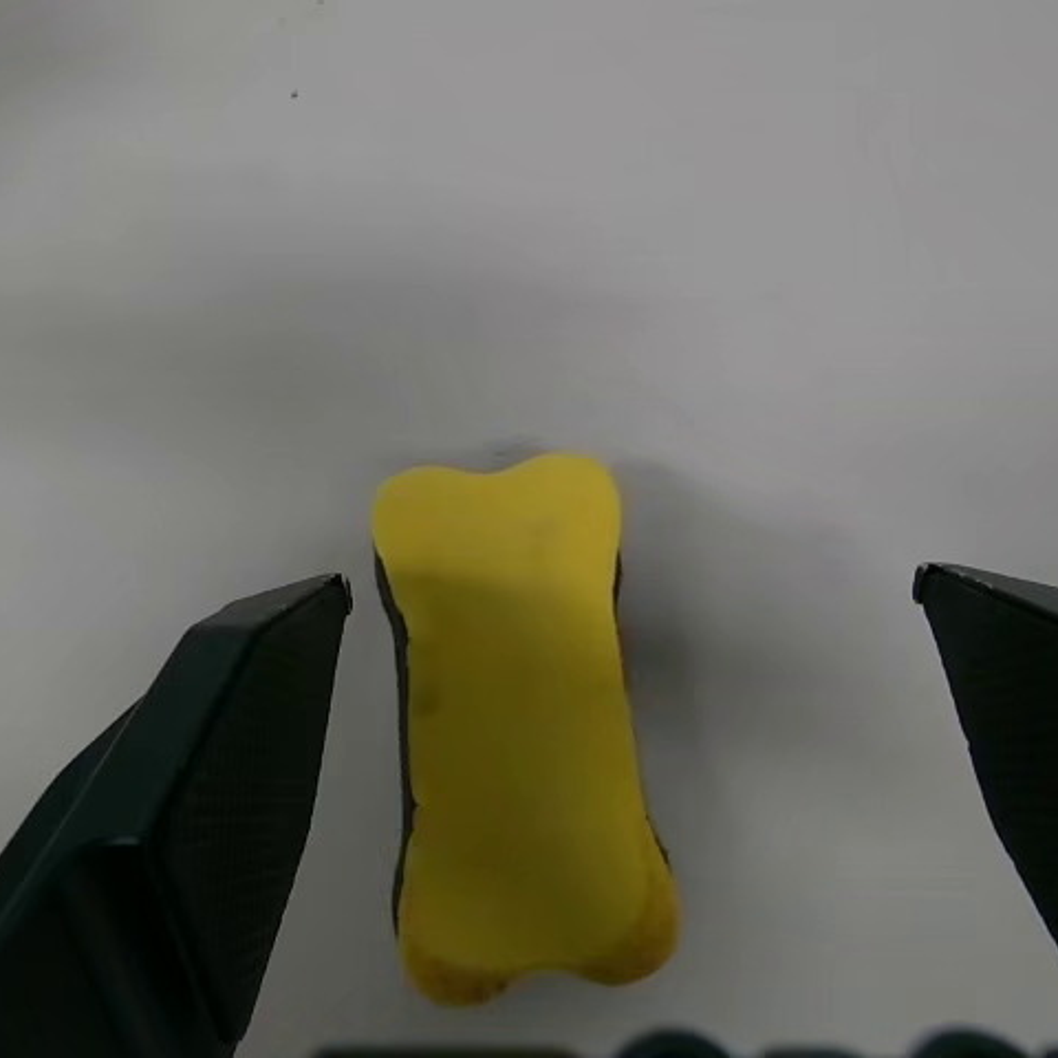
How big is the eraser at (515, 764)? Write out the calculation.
True size ≈ 6.8 cm
Edges: (476, 473), (544, 973)
Apparent size = √((544 - 476)² + (973 - 473)²) = 505 px
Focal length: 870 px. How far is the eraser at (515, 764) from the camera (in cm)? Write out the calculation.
Distance = focal length × true size / apparent size = 870 × 6.8 / 505 = 11.7 cm
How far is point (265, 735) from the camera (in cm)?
7.7
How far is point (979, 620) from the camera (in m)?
0.091
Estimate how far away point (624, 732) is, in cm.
11.6
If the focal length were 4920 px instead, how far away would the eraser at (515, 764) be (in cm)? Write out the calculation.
Distance = focal length × true size / apparent size = 4920 × 6.8 / 505 = 66.2 cm
